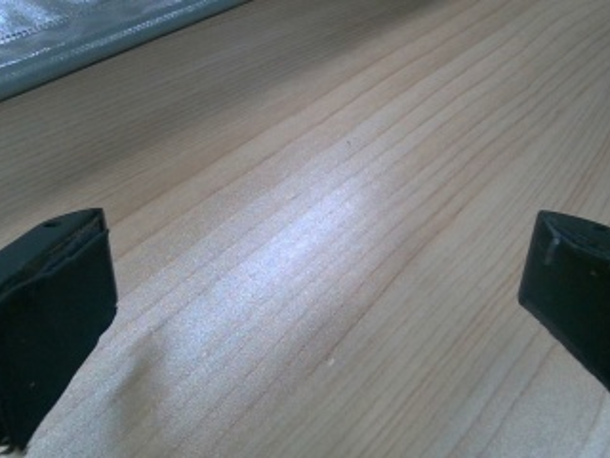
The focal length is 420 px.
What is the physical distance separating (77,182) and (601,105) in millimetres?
231

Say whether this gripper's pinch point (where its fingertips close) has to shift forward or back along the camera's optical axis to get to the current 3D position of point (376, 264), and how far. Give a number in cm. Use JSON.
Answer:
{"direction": "forward", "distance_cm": 2.7}

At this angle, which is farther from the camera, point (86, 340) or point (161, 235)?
point (161, 235)

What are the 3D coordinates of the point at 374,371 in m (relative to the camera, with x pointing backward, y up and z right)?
(-0.120, -0.041, 0.020)

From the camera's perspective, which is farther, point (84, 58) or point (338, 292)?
point (84, 58)

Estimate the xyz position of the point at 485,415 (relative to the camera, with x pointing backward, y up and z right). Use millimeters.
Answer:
(-118, -53, 51)

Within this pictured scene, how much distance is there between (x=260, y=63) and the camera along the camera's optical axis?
0.18 metres

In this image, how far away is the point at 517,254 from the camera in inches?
5.84

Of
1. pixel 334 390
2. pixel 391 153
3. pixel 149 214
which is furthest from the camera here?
pixel 391 153

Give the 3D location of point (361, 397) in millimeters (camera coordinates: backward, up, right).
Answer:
(-116, -47, 16)

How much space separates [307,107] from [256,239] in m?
0.07

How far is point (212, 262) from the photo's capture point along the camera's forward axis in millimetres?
131

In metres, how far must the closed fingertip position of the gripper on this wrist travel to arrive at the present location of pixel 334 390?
0.04

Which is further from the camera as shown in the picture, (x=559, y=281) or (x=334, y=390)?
(x=334, y=390)

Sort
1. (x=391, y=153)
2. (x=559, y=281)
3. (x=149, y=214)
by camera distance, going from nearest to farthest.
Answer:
(x=559, y=281) → (x=149, y=214) → (x=391, y=153)

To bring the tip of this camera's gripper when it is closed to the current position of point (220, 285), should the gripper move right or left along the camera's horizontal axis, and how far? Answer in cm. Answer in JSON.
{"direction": "left", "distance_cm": 3.2}

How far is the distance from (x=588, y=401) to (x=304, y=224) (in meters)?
0.10

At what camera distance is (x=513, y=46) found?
216 millimetres

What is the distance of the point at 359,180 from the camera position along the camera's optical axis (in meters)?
0.16

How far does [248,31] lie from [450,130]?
0.10 m

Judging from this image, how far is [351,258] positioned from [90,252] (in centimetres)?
8.2

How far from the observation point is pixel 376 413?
0.375ft

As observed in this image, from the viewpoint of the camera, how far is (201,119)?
16.1cm

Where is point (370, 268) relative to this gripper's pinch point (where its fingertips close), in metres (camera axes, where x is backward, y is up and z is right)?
(-0.026, -0.011, 0.015)

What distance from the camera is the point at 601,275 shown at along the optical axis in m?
0.07

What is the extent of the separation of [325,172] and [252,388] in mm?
80

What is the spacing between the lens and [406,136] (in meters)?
0.17
